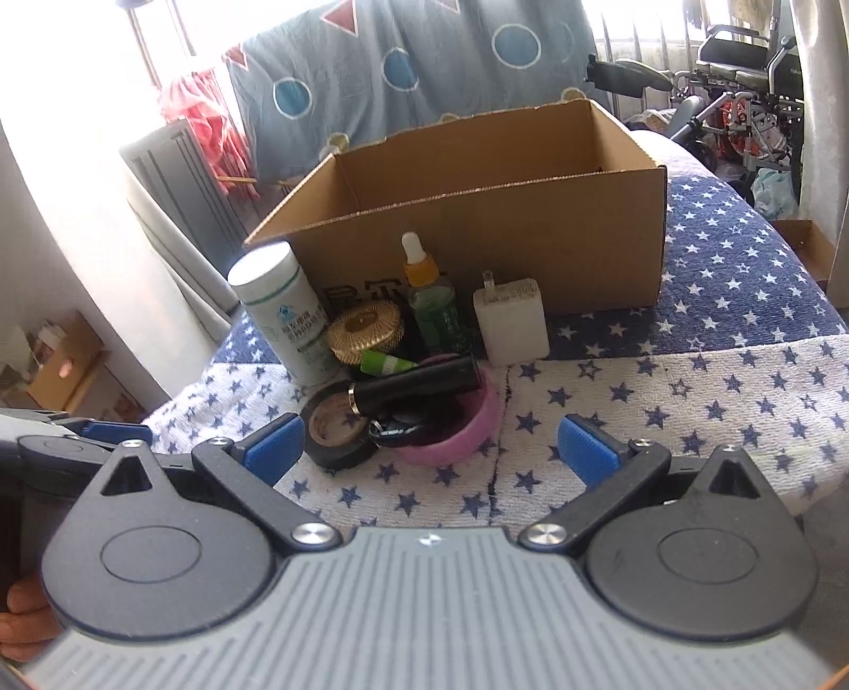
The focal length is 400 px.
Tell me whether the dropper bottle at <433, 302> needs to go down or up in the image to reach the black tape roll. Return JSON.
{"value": "down"}
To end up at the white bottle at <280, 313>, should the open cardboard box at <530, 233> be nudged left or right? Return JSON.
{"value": "left"}
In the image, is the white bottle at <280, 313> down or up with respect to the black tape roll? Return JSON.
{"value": "up"}
